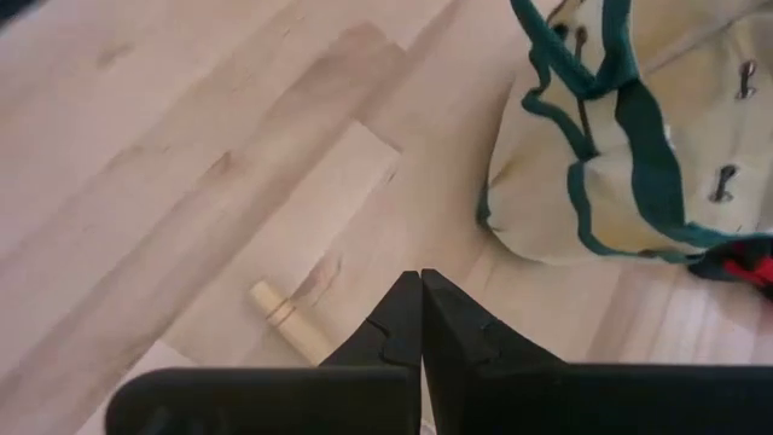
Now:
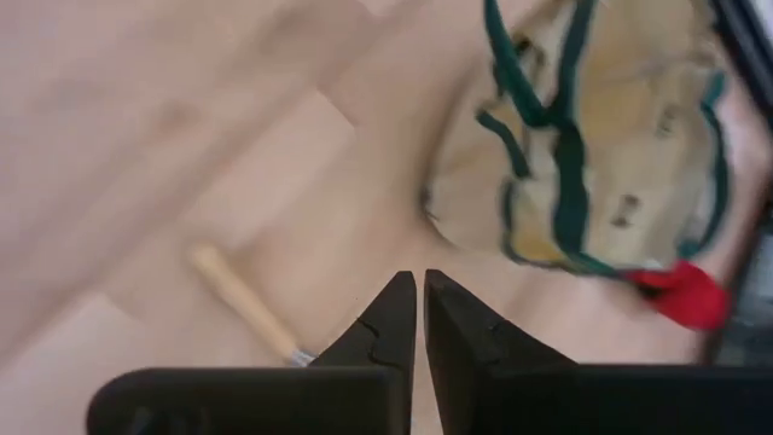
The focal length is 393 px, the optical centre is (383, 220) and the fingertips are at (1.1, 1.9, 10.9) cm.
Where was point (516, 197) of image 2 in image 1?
[585, 180]
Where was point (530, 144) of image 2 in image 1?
[590, 120]
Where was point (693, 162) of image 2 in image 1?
out of view
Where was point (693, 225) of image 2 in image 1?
out of view
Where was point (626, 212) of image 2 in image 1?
[724, 184]
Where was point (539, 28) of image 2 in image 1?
[572, 8]
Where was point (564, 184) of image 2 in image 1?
[637, 150]
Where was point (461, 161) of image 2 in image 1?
[514, 158]
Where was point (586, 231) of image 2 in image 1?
[682, 195]
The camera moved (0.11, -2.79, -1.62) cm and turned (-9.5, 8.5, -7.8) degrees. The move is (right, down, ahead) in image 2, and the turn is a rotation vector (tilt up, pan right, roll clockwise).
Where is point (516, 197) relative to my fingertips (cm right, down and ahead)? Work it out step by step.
In image 1: (585, 180)
Lens distortion: small
Corrected for the turn = (585, 180) rotated by (9.5, -8.5, 7.8) degrees = (528, 141)
Parallax in y = 141 - 197 = -56 px
Pixels from centre = 141 - 220 = -79 px
Depth = (focal length * move down - pixels from centre * move ahead) / parallax = (393 * (-2.79) - (-79) * (-1.62)) / (-56) = (-1096.47 - 127.98) / (-56) = -1224.45 / (-56) = 21.9 cm
Right of the camera = (x - centre x) * depth / focal length = (516 - 383) * 21.9 / 393 = 7.4 cm
Down from the camera = (y - centre y) * depth / focal length = (197 - 220) * 21.9 / 393 = -1.3 cm
Offset = (right, down, depth) - fingertips = (7.4, -1.3, 21.9) - (1.1, 1.9, 10.9) = (6.3, -3.2, 11.0) cm
Is that point where the fingertips would close? no
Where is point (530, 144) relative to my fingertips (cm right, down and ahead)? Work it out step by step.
In image 1: (590, 120)
Lens distortion: small
Corrected for the turn = (590, 120) rotated by (9.5, -8.5, 7.8) degrees = (544, 82)
Parallax in y = 82 - 144 = -62 px
Pixels from centre = 82 - 220 = -138 px
Depth = (focal length * move down - pixels from centre * move ahead) / parallax = (393 * (-2.79) - (-138) * (-1.62)) / (-62) = (-1096.47 - 223.56) / (-62) = -1320.03 / (-62) = 21.3 cm
Right of the camera = (x - centre x) * depth / focal length = (530 - 383) * 21.3 / 393 = 8.0 cm
Down from the camera = (y - centre y) * depth / focal length = (144 - 220) * 21.3 / 393 = -4.1 cm
Offset = (right, down, depth) - fingertips = (8.0, -4.1, 21.3) - (1.1, 1.9, 10.9) = (6.9, -6.0, 10.4) cm
Is that point where the fingertips would close? no
